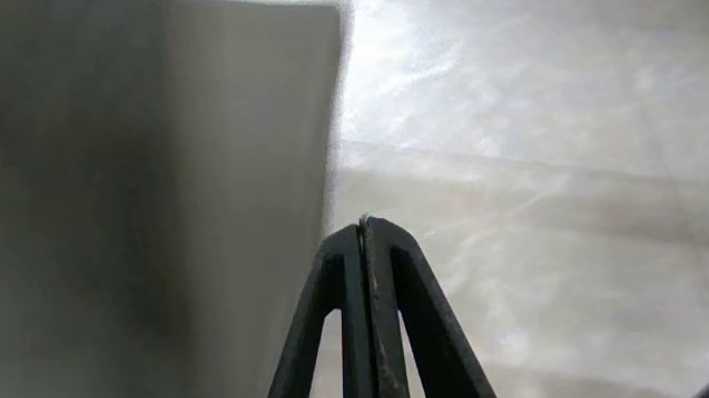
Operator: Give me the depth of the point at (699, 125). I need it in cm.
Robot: about 153.1 cm
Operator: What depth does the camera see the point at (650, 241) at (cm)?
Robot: about 124.4 cm
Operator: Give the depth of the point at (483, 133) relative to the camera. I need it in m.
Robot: about 1.444 m
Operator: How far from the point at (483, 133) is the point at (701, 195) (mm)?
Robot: about 410 mm
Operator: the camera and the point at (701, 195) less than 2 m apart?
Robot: yes
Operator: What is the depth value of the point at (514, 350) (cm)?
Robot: about 103.7 cm
